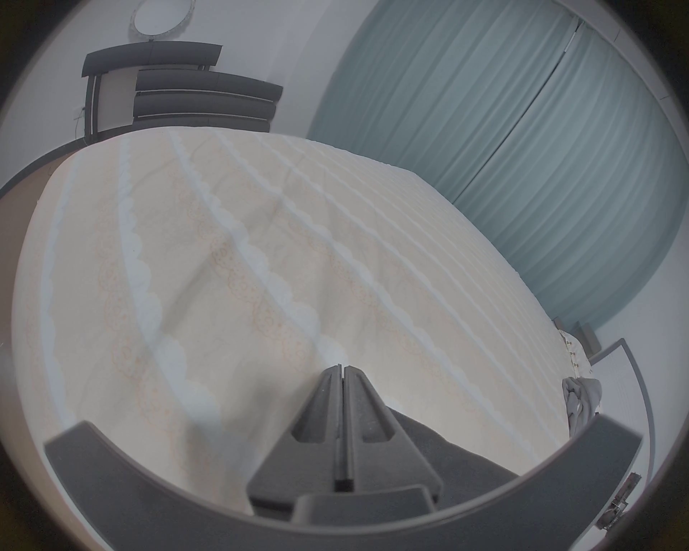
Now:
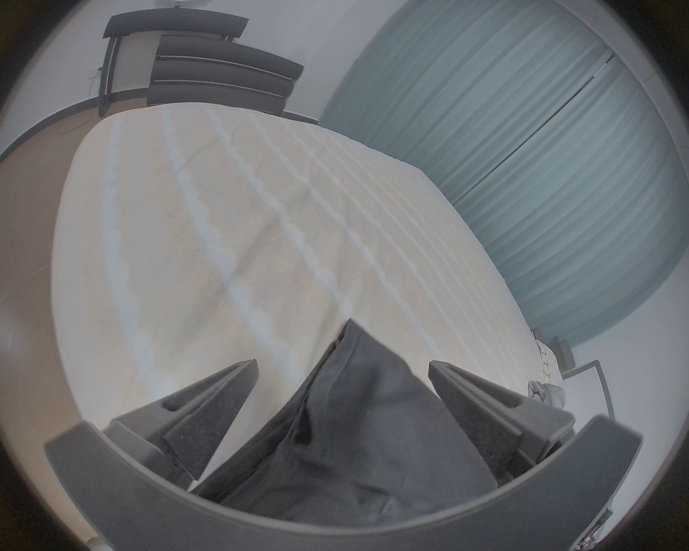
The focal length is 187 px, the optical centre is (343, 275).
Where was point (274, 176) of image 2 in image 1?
[235, 190]
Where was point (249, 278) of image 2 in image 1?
[183, 334]
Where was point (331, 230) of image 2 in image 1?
[310, 247]
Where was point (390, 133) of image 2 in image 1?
[378, 141]
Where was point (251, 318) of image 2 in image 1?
[186, 397]
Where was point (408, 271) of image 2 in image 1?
[420, 286]
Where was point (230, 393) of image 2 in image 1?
on the gripper
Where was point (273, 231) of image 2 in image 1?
[223, 260]
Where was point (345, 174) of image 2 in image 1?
[329, 180]
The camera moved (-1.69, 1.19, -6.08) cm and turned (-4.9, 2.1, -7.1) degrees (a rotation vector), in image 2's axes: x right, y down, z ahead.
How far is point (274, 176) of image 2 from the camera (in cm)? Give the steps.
In image 1: (235, 190)
Lens distortion: too large to triangulate
Depth by eye ≈ 21.9 cm
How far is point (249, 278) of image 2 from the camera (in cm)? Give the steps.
In image 1: (183, 334)
Lens distortion: too large to triangulate
Depth by eye ≈ 13.8 cm
